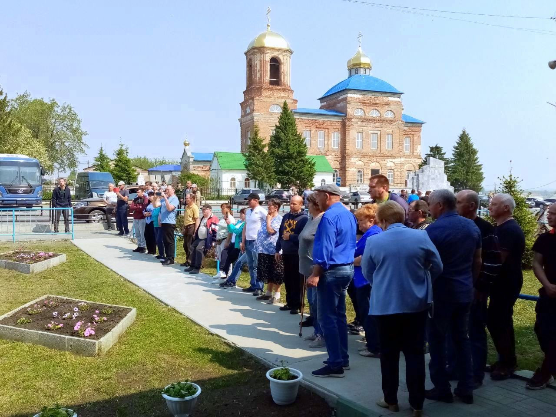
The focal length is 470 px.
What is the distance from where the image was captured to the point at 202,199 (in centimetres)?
1512

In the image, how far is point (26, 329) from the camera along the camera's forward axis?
6113 millimetres

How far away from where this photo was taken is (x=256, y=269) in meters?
8.98

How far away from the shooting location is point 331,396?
441 cm

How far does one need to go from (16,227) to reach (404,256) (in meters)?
15.5

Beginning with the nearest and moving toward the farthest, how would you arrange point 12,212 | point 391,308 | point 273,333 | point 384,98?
1. point 391,308
2. point 273,333
3. point 12,212
4. point 384,98

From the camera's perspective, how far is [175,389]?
407cm

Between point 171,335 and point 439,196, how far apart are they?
13.1 feet

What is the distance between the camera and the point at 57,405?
3732 mm

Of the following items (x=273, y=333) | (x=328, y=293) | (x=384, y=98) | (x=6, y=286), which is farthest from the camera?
(x=384, y=98)

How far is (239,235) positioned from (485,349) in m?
5.96

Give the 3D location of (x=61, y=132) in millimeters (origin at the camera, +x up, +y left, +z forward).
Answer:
(11025, 31253, 68000)

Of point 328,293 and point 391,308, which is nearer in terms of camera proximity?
point 391,308

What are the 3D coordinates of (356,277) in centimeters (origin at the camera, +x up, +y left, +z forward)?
(-85, -97, 580)

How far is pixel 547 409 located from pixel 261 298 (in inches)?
202

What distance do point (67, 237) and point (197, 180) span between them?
36026 mm

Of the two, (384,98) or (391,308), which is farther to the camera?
(384,98)

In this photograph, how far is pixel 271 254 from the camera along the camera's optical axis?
825 centimetres

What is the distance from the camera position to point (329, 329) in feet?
16.0

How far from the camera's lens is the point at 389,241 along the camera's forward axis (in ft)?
13.0

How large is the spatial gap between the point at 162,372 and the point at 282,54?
63.1m

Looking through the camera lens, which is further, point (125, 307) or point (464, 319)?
point (125, 307)

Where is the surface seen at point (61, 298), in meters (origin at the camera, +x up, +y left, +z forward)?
(-1.45, 3.50, 7.59)
